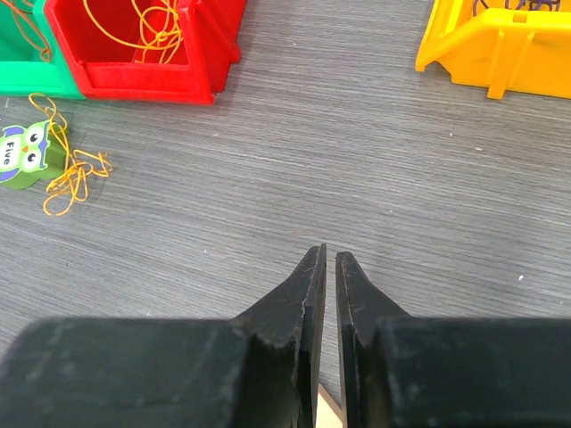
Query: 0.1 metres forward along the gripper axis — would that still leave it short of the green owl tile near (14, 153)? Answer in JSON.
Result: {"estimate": true}
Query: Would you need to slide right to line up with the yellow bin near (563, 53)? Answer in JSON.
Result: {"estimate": true}
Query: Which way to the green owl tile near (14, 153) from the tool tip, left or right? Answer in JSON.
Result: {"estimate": "left"}
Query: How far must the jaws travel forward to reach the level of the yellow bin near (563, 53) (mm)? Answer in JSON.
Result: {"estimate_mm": 125}
